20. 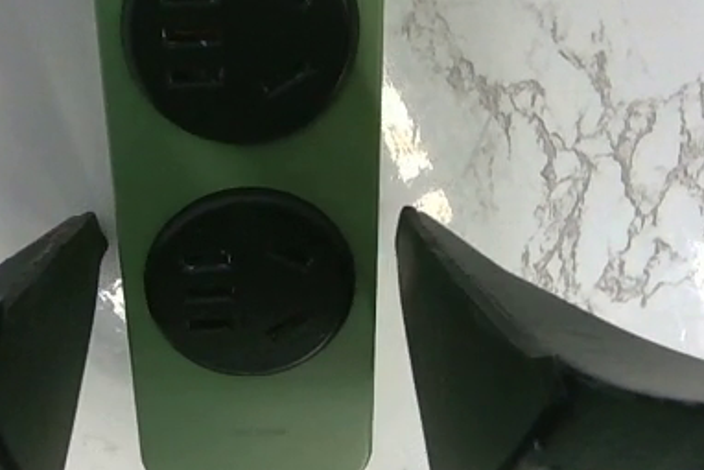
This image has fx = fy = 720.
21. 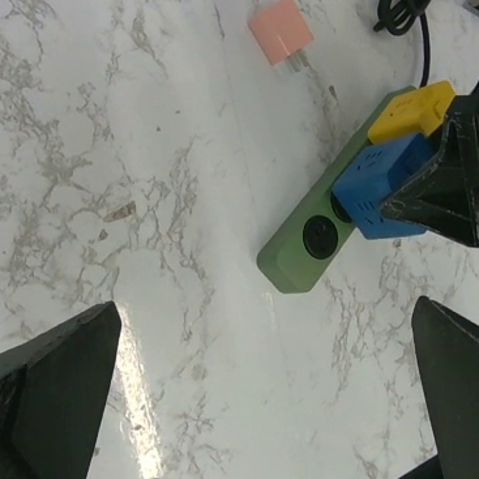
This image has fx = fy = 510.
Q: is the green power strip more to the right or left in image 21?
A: Right.
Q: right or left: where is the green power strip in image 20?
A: Left.
